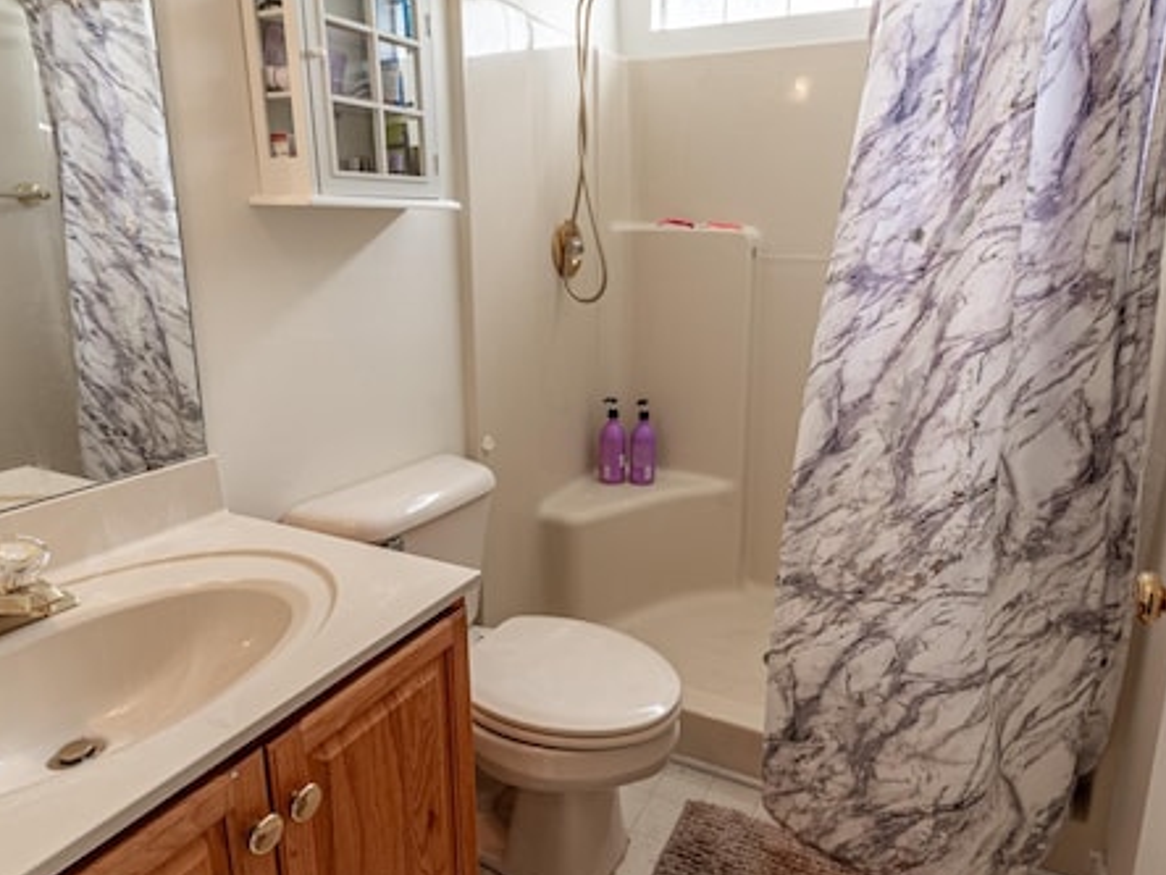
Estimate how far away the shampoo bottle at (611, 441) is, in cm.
241.0
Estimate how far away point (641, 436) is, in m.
2.426
